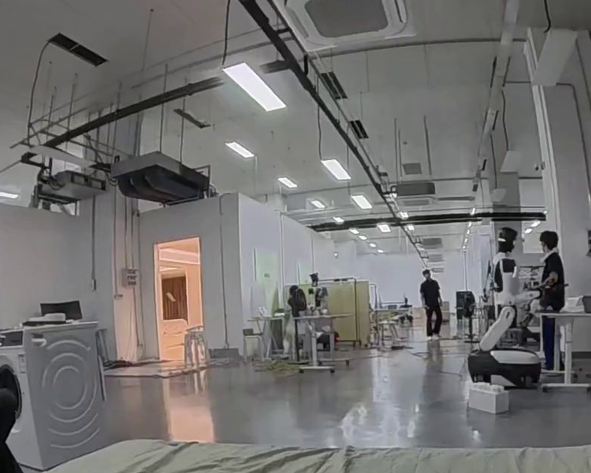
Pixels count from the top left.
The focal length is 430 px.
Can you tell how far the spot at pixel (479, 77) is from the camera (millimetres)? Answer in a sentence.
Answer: Looking through the camera, the spot at pixel (479, 77) is about 6472 mm away.
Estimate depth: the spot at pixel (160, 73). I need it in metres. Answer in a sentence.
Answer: The z-distance from the camera to the spot at pixel (160, 73) is 6.174 m.
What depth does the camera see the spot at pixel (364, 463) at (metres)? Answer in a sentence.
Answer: The spot at pixel (364, 463) has a depth from the camera of 0.832 m.
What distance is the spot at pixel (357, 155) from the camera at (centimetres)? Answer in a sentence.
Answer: Relative to the camera, the spot at pixel (357, 155) sits at a depth of 761.3 cm.
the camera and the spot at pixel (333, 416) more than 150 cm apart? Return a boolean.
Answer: true
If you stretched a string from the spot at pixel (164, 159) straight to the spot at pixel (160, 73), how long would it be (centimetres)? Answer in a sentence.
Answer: As the crow flies, the spot at pixel (164, 159) to the spot at pixel (160, 73) is 144.9 cm.
